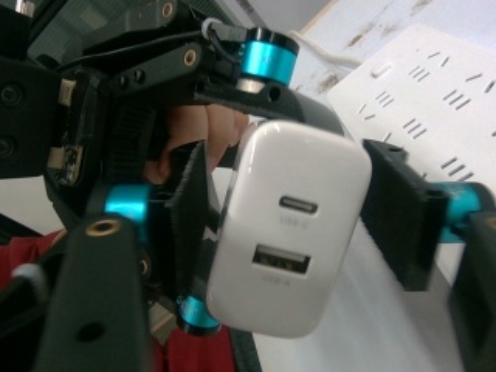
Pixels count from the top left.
Query: A point further along the ray from the white UGREEN charger past the white power strip lies on which side of the white power strip, right or left?
Result: Right.
Query: Which side edge of the image does the white power strip manage to be nearer to than the white UGREEN charger, left or right?
Result: Right.
Query: If someone wrongly assumed the white UGREEN charger and the white power strip were equally far from the camera, would they overestimate or underestimate how big the white power strip is compared with the white UGREEN charger?
Result: Underestimate.
